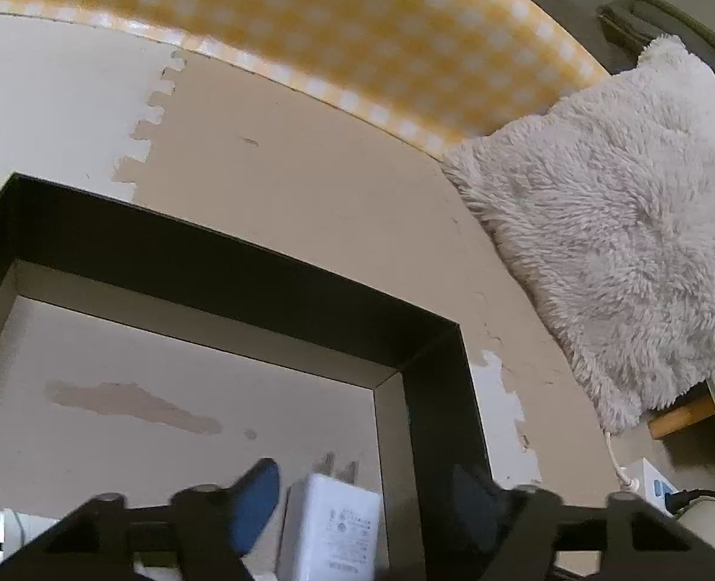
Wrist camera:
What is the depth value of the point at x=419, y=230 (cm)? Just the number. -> 37.9
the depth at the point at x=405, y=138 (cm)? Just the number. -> 48.6
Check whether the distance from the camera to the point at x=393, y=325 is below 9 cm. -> No.
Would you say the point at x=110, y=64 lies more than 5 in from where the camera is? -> Yes.
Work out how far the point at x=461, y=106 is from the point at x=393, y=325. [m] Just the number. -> 0.360
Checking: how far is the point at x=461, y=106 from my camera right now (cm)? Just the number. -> 46.0
